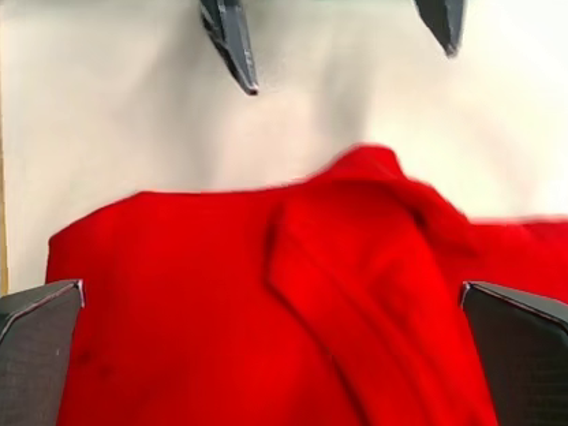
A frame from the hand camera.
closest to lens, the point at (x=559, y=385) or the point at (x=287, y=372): point at (x=559, y=385)
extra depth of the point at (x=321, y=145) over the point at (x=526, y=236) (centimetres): 4.4
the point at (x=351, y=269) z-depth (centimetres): 21.0
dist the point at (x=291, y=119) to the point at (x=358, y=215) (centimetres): 8.2
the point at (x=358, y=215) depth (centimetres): 22.8
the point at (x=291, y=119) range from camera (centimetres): 28.6
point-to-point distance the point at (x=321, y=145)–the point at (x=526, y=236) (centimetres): 10.3
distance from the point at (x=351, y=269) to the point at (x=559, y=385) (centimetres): 13.7
